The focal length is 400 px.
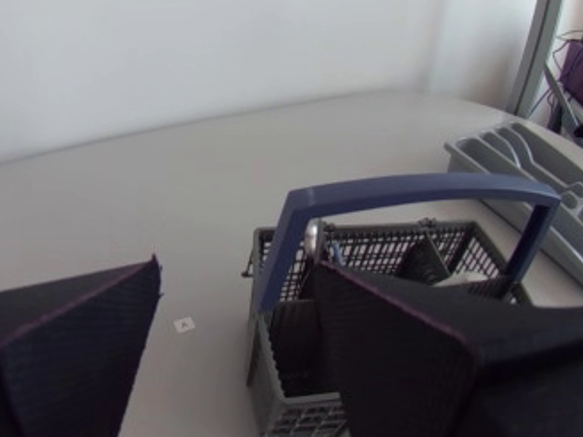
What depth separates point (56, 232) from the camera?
43.4 centimetres

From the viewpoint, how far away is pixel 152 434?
288 mm

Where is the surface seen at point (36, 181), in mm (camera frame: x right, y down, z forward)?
(-363, -45, 496)

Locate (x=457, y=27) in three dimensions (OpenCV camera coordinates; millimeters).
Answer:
(476, -502, 961)

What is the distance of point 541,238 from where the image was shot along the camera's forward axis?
28.5 centimetres

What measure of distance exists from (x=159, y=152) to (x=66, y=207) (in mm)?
180

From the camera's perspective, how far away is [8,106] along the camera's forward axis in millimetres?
477

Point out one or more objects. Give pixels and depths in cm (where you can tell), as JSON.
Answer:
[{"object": "organizer", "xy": [537, 168], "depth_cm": 68.2}, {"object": "basket", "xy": [394, 277]}]

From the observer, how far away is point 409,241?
367 millimetres

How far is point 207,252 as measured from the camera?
45.7 cm

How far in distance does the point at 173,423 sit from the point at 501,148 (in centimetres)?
68.3

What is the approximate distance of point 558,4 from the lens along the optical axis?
0.73 meters

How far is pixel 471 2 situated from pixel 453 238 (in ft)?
2.94

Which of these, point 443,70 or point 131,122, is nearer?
point 131,122

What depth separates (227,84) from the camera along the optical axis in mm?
685

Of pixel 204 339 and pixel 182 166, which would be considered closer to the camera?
pixel 204 339

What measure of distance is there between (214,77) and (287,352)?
1.683ft
